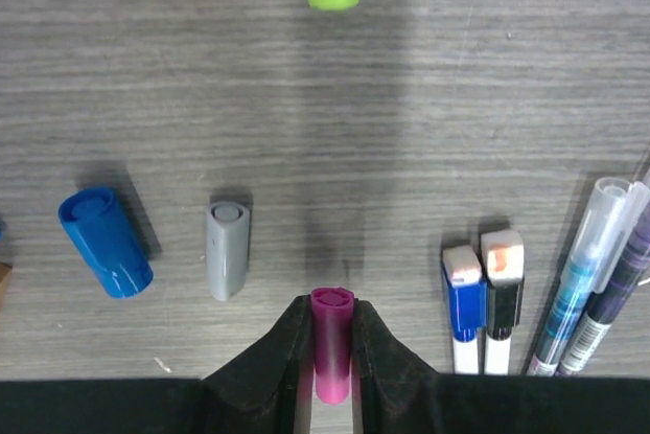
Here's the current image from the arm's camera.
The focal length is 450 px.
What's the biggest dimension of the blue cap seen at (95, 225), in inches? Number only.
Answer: 1.3
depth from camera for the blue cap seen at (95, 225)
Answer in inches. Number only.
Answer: 4.6
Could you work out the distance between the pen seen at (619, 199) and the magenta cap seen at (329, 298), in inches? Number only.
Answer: 3.5
